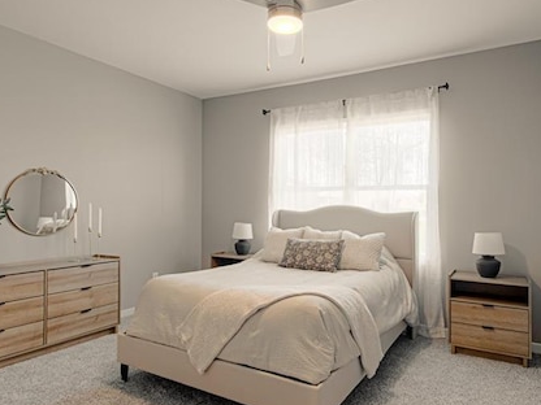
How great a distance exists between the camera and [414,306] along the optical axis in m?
3.90

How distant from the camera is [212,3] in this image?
3.33m

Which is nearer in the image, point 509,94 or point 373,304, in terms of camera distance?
point 373,304

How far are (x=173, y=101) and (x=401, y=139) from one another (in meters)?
2.80

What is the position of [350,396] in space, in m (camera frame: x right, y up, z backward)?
(0.53, -1.28, -2.86)

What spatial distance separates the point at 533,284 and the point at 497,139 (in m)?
1.32

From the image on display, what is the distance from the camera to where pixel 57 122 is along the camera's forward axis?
13.9ft

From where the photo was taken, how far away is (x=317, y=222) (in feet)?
15.4

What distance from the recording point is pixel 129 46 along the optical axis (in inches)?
164

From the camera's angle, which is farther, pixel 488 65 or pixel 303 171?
pixel 303 171

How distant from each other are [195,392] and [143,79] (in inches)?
139

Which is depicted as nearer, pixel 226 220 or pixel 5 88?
pixel 5 88

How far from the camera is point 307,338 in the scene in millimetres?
2379

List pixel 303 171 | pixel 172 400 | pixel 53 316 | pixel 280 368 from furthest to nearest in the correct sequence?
pixel 303 171 > pixel 53 316 > pixel 172 400 > pixel 280 368

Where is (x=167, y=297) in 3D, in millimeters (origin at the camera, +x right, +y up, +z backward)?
(-684, -640, -2977)

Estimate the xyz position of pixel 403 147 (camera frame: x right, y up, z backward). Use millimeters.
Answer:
(1344, 554, -4351)

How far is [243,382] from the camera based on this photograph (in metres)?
2.52

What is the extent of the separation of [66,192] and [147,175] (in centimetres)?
101

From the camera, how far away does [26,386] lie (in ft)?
10.2

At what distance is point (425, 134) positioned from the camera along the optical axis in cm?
424

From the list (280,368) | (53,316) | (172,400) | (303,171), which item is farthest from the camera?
(303,171)

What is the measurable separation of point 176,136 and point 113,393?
10.8 feet

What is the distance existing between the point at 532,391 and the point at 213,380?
7.00 feet
